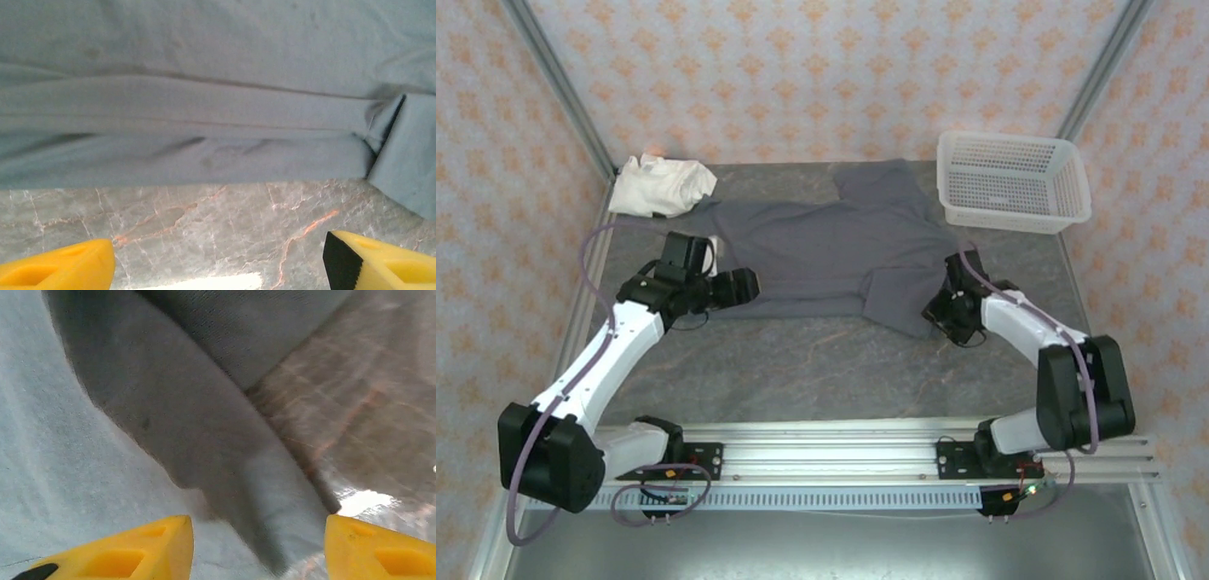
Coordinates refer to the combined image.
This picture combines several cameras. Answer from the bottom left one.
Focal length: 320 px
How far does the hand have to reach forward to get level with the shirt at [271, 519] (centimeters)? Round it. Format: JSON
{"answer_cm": 2}
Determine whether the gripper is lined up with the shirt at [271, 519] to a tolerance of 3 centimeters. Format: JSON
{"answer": true}
